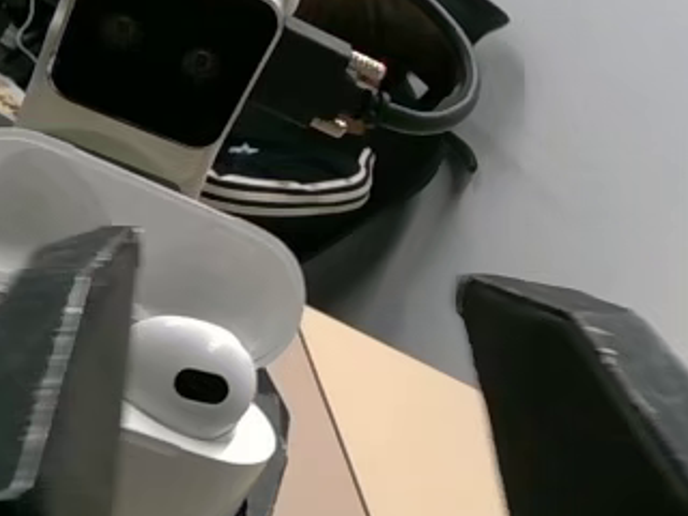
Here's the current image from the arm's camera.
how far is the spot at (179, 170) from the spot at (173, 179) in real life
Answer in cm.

0.2 cm

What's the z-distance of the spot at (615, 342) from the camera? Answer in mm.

77 mm

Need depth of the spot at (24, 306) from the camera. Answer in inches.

2.9 in

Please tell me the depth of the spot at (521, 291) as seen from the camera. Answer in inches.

3.7 in

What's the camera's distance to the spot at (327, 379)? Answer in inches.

28.1 in

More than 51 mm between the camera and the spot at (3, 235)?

yes

